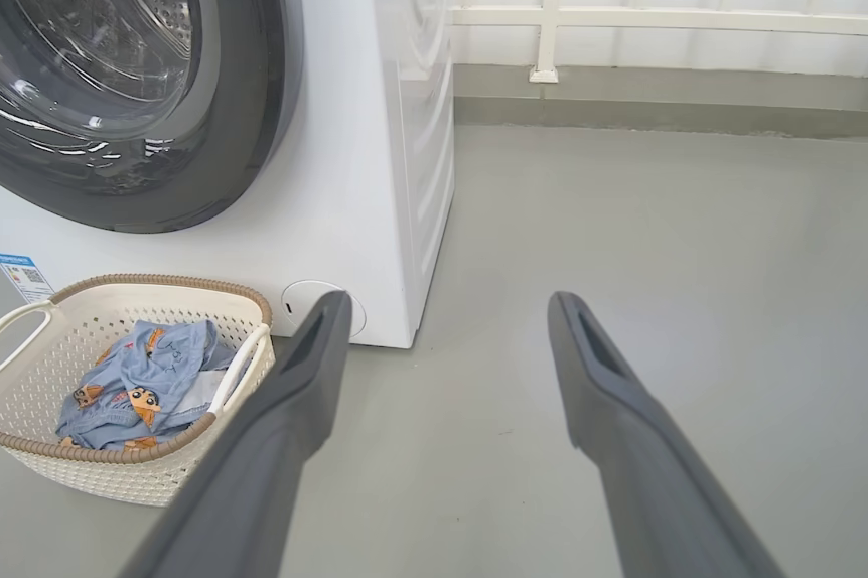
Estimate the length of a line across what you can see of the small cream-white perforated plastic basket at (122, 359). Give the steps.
Real size ≈ 22.7 cm
Opposite edges: (54, 479), (169, 277)
Size in the image = √((169 - 54)² + (479 - 277)²) = 232 px
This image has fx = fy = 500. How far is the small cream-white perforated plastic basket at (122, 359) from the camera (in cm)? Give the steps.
Distance = focal length · real size / size in the image = 500 · 22.7 / 232 = 48.9 cm
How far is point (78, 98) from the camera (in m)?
0.517
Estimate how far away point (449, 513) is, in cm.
47.9
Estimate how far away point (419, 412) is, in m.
0.571
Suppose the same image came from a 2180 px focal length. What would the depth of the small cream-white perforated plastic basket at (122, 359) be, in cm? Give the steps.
Distance = focal length · real size / size in the image = 2180 · 22.7 / 232 = 213.3 cm
